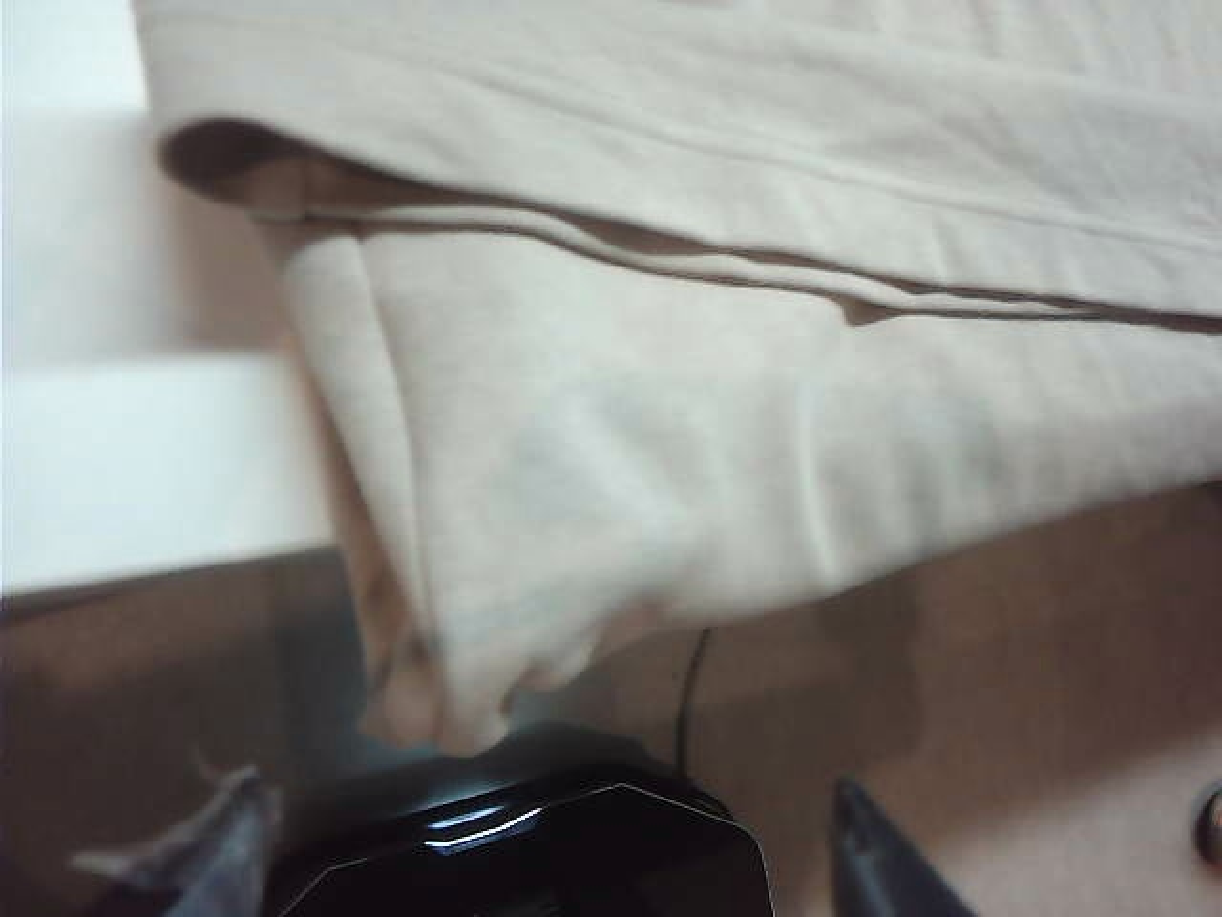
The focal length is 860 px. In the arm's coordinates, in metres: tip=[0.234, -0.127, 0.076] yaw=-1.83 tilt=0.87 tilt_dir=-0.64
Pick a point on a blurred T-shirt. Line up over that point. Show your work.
Blurred T-shirt: at (726, 440)
Going straight down, the gripper lands at: (435, 774)
Gap right in the picture ≈ 0.045 m
Gap up in the picture ≈ 0.058 m
Picture right, in the arm's axes = (cos(yaw), sin(yaw)) = (cos(-1.83), sin(-1.83)) = (-0.256, -0.967)
Picture up, in the arm's axes = (-sin(yaw), cos(yaw)) = (0.967, -0.256)
Move = gap right × picture right + gap up × picture up = 0.045 × (-0.256, -0.967) + 0.058 × (0.967, -0.256) = (0.045, -0.058) m
New position = tip + move = (0.234, -0.127) + (0.045, -0.058) = (0.279, -0.185) m
Length of the move = √(0.045² + (-0.058)²) = 0.073 m
Lined up before the move (within 0.02 m)? 0.073 ≥ 0.02, so no
